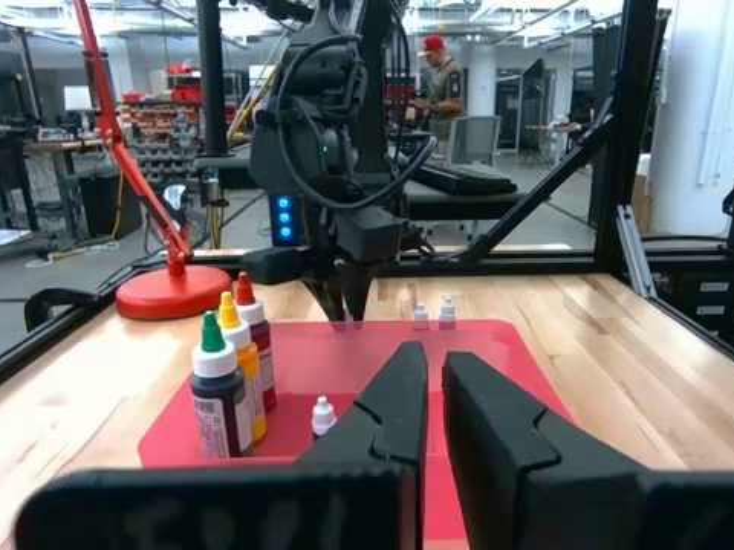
> what depth is the spot at pixel [419, 411] at
Answer in a sentence.
The spot at pixel [419, 411] lies at roughly 7.3 cm from the camera.
> The spot at pixel [419, 411] from the spot at pixel [2, 60], distance? Answer in a sentence.
A string stretched from the spot at pixel [419, 411] to the spot at pixel [2, 60] would measure 460.1 cm.
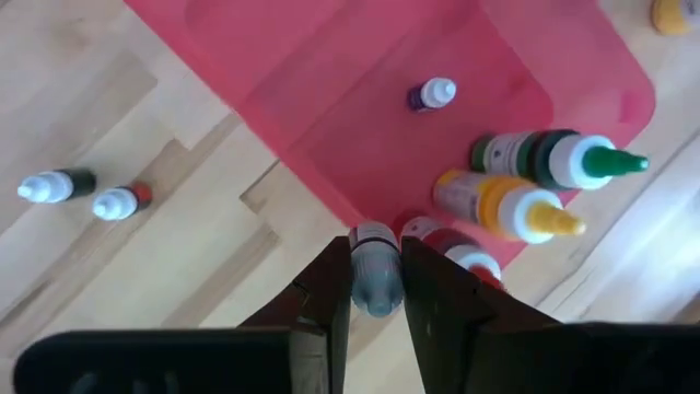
> what depth is the spot at pixel [616, 31] at
Answer in a sentence.
The spot at pixel [616, 31] lies at roughly 27.0 cm from the camera.
> The spot at pixel [616, 31] from the spot at pixel [34, 226], distance? Answer in a sentence.
A string stretched from the spot at pixel [616, 31] to the spot at pixel [34, 226] would measure 43.5 cm.
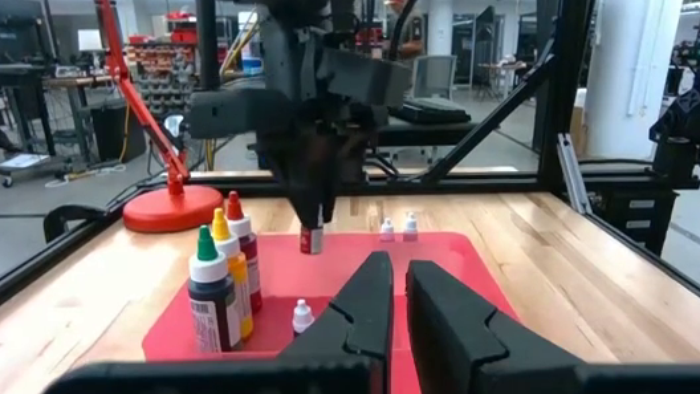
> what depth is the spot at pixel [601, 106] at
Answer in a sentence.
The spot at pixel [601, 106] lies at roughly 340.5 cm from the camera.
> The spot at pixel [631, 68] from the spot at pixel [169, 248], distance? Answer in a sentence.
A string stretched from the spot at pixel [631, 68] to the spot at pixel [169, 248] would measure 368.2 cm.
